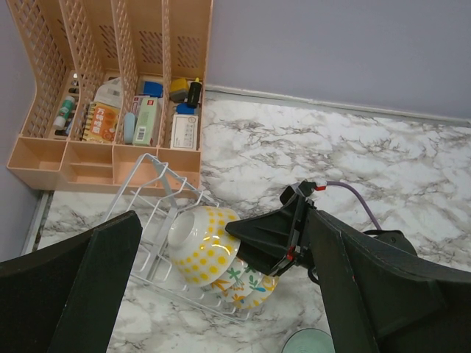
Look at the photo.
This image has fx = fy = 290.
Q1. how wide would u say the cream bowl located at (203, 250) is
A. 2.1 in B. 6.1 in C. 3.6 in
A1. C

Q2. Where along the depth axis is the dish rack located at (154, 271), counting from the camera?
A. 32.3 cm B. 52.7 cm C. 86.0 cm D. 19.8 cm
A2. B

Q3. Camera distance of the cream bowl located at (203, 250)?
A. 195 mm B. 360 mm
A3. B

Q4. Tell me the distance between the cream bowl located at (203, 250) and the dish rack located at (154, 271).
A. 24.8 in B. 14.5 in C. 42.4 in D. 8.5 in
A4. D

